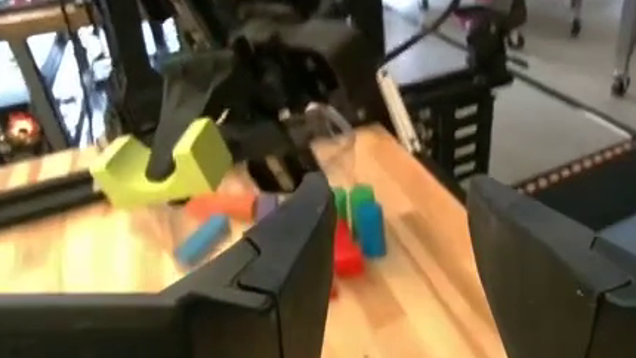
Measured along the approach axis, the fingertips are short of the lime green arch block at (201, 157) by 13.6 cm.
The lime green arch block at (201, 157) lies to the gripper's left.
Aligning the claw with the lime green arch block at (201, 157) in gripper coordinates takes 9.3 cm left and 5.2 cm down.
